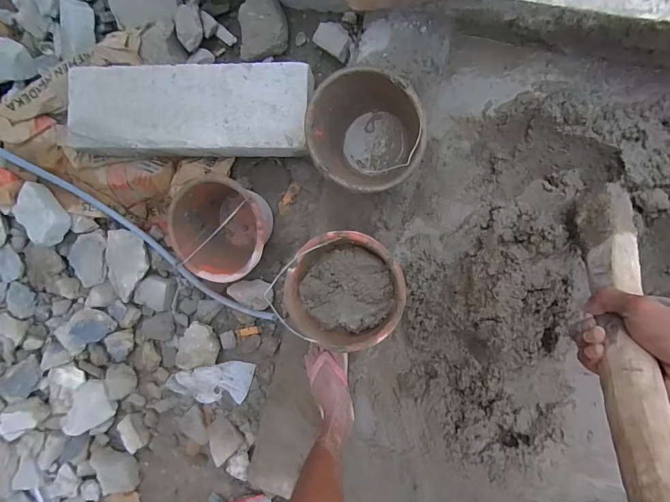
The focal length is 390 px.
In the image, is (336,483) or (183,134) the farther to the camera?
(183,134)

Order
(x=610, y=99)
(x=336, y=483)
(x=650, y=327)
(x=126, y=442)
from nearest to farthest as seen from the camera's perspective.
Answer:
(x=650, y=327), (x=336, y=483), (x=610, y=99), (x=126, y=442)

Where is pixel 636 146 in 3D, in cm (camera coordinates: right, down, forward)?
(62.8, -21.8, 80.6)

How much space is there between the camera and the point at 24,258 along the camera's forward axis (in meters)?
1.070

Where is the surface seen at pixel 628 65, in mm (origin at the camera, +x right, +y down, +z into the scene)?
(633, -401, 837)

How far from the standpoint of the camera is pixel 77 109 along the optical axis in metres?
0.924

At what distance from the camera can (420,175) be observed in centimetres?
96.9

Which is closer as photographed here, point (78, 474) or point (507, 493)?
point (507, 493)

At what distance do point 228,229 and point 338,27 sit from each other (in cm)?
55.7

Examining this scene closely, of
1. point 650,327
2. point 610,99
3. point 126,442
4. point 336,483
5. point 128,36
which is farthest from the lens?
point 126,442

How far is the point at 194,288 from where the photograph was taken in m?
1.044

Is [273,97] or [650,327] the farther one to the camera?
[273,97]

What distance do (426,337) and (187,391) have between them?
653mm

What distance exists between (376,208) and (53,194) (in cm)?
85.5

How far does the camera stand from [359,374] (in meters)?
0.949

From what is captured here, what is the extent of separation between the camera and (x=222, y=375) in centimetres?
103.8

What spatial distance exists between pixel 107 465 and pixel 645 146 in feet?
5.020

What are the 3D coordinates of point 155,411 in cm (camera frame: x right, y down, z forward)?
(-49.3, 44.0, 106.3)

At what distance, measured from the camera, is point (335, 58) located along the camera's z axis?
0.940m

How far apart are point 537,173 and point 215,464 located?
3.589ft

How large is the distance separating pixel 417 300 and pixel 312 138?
1.472ft

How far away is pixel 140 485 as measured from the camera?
1.088 meters

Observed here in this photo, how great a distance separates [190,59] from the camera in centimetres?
99.4
